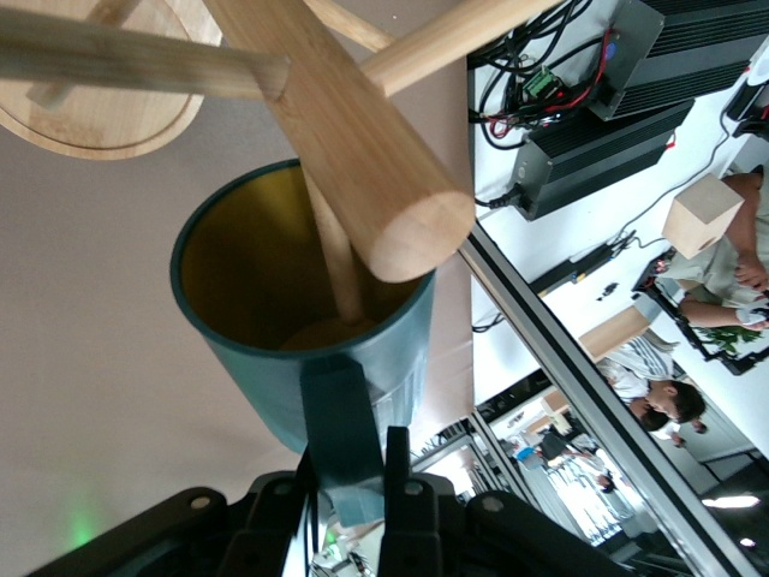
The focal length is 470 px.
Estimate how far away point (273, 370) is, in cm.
12.3
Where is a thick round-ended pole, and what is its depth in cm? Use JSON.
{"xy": [404, 215], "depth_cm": 8.3}
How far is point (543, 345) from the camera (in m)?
0.554
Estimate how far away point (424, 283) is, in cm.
13.1
